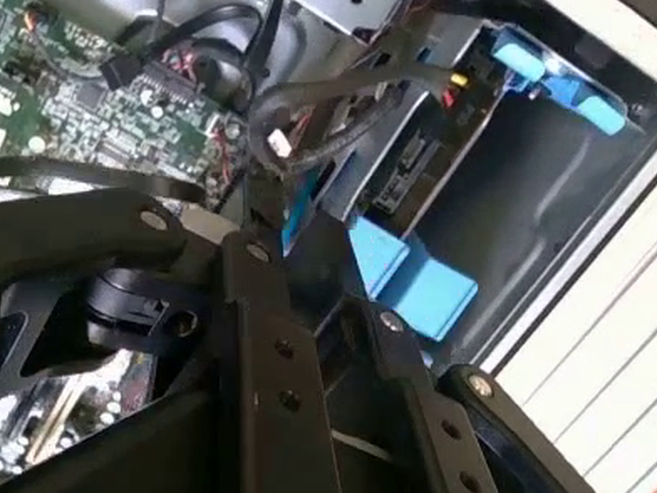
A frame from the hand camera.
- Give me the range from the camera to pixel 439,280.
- 0.237 m
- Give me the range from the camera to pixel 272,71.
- 0.346 m
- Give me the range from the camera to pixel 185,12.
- 0.329 m
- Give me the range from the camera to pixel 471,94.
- 0.209 m
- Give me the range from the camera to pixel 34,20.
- 0.299 m
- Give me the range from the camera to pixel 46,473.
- 0.064 m
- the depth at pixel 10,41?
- 0.312 m
